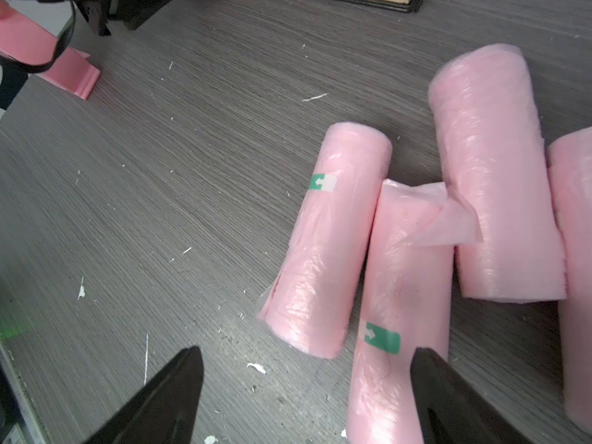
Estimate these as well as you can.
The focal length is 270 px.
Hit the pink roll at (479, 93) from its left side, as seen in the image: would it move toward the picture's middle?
no

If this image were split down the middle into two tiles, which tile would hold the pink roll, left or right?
right

